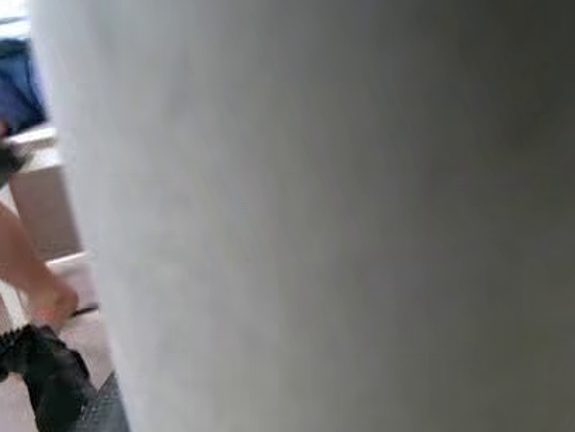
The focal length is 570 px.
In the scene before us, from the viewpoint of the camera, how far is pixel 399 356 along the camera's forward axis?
0.157 feet

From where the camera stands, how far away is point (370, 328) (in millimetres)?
47

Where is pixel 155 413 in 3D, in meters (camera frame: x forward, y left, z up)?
(0.058, 0.014, -0.020)

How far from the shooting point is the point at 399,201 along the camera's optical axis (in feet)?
0.143

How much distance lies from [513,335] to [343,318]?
14 millimetres

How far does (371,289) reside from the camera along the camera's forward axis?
4.6cm

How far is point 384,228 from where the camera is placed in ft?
0.145

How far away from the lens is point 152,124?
0.150 ft

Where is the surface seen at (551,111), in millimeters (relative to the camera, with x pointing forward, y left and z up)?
(41, -19, 7)

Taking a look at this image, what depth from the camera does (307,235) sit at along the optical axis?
0.045 metres

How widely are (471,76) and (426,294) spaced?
1.7cm

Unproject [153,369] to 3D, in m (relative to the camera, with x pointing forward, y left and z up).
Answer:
(0.055, 0.013, -0.015)

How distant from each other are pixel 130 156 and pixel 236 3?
0.051 ft

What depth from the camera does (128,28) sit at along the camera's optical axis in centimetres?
4.4

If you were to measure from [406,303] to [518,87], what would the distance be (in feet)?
0.060

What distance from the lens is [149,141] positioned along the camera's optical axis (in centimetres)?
4.6

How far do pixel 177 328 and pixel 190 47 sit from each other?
0.98 inches
